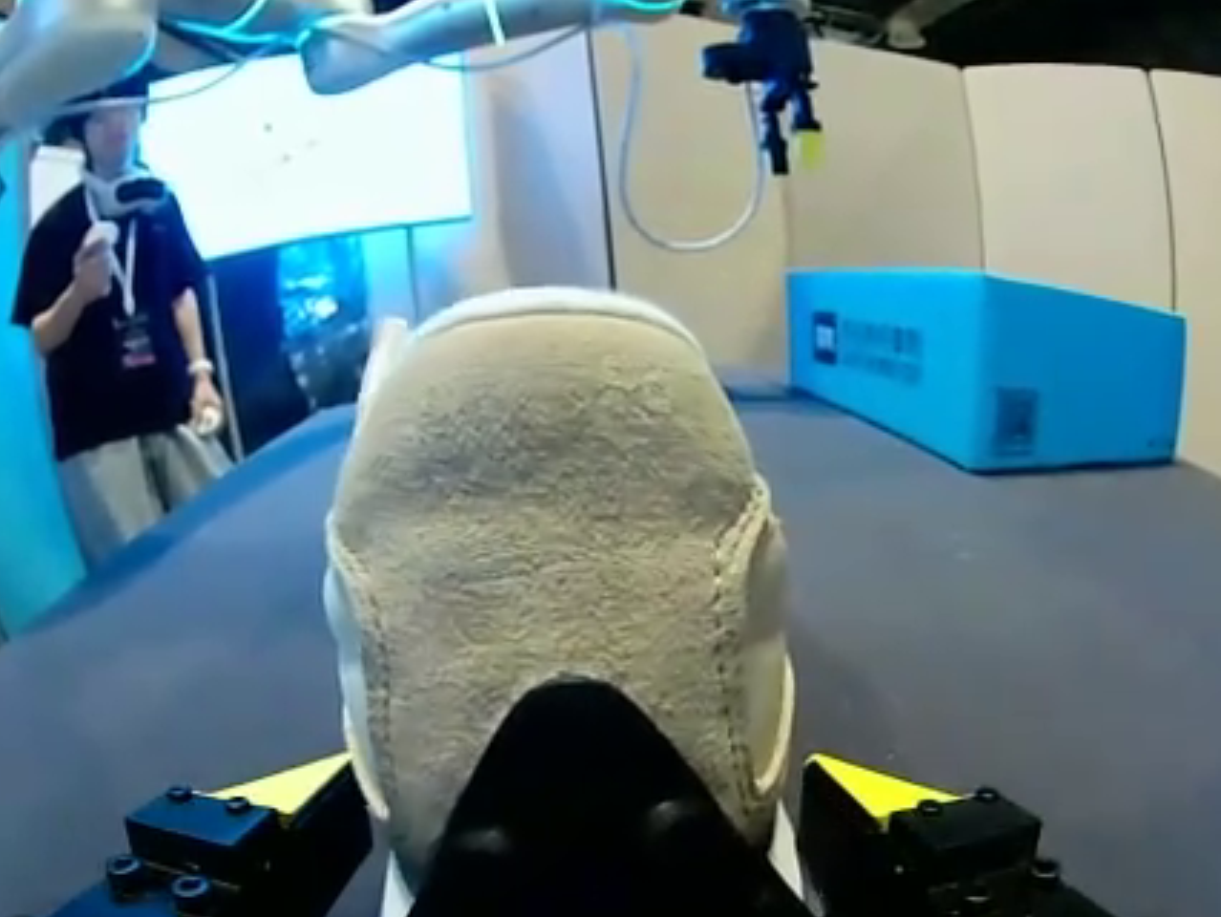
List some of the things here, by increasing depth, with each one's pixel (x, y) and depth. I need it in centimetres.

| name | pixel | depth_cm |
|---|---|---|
| blue box | [981, 371] | 33.5 |
| large display screen | [253, 159] | 132.1 |

